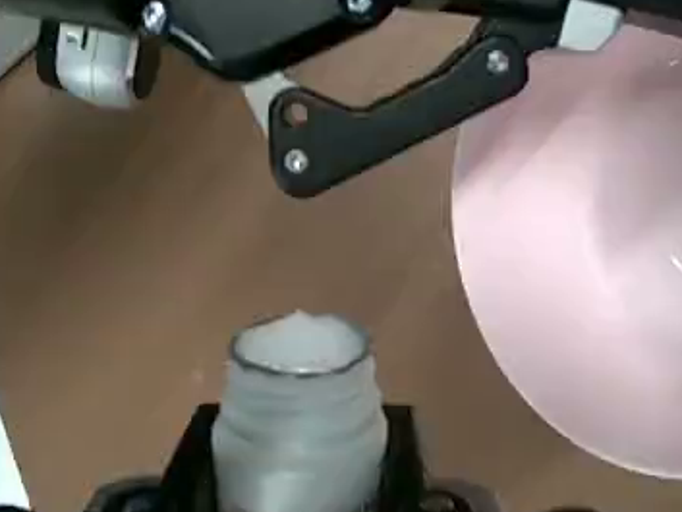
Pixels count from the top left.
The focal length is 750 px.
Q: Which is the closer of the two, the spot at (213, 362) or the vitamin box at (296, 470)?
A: the vitamin box at (296, 470)
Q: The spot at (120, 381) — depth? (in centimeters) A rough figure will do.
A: ~54 cm
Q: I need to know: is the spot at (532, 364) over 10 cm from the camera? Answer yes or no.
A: yes
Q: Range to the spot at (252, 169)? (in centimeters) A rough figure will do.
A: ~52 cm
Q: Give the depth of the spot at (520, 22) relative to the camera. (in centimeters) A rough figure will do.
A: ~15 cm
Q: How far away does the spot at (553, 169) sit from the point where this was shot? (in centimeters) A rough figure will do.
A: ~22 cm
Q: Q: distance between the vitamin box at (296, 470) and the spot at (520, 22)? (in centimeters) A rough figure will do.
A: ~10 cm
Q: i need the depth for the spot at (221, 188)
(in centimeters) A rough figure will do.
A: ~54 cm
